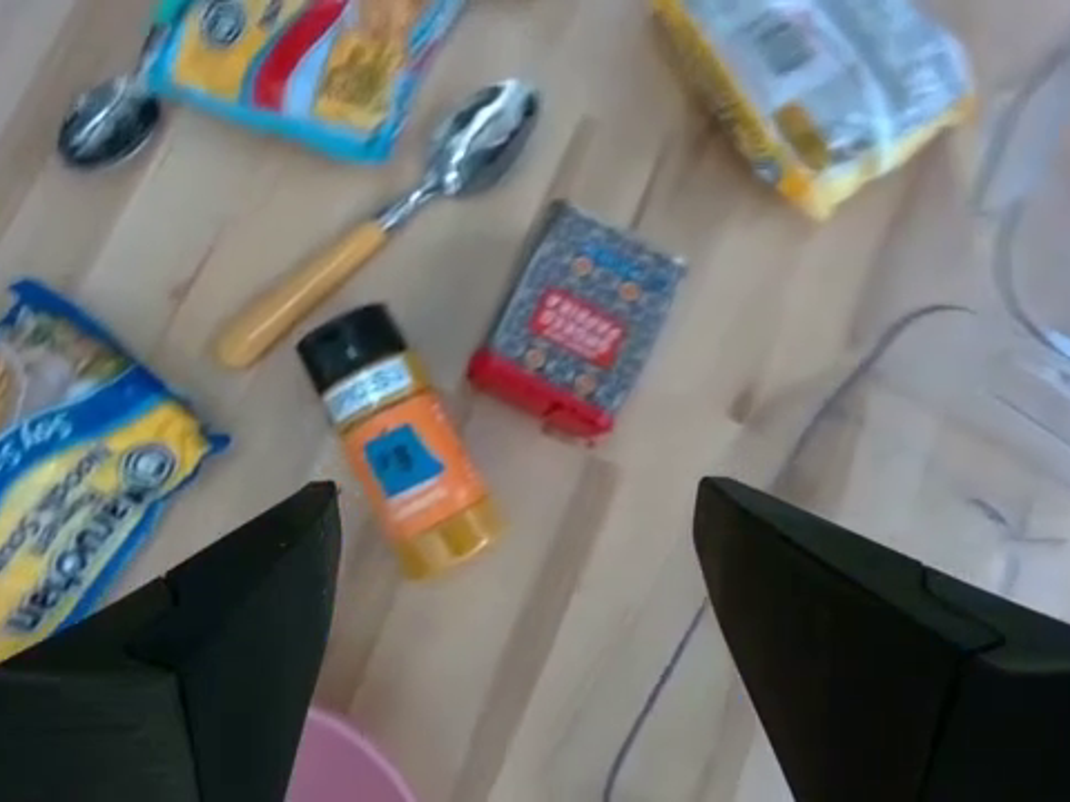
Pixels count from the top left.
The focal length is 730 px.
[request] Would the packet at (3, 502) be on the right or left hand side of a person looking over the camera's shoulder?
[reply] left
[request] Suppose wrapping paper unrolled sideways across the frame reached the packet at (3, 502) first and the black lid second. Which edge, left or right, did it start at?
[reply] left
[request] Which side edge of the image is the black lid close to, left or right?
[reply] left
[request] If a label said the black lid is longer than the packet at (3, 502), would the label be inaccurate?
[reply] yes
